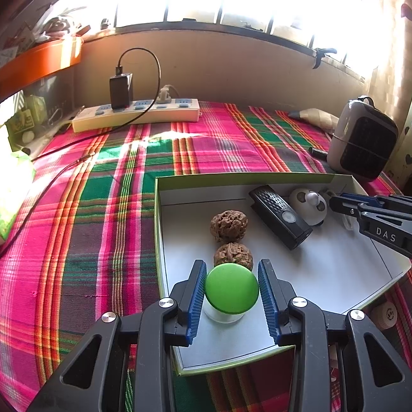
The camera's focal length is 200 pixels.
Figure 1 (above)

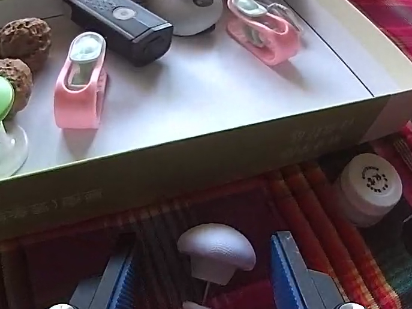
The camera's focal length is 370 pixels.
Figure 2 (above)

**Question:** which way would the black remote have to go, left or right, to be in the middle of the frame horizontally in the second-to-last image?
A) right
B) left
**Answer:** B) left

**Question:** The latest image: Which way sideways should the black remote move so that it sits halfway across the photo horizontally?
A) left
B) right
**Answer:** B) right

